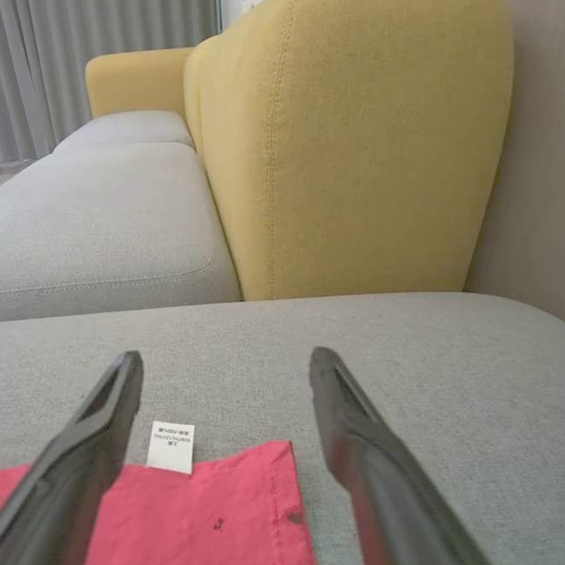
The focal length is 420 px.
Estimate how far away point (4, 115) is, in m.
3.219
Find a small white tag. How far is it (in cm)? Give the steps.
Location: (172, 434)
Endpoints: (149, 444), (191, 449)
Apparent span = sqrt((191 - 149)^2 + (449 - 444)^2) = 42 px
Real span ≈ 2.6 cm
Distance = focal length * real span / apparent span = 420 * 2.6 / 42 = 26.0 cm
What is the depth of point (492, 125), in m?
0.461
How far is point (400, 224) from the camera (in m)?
0.512
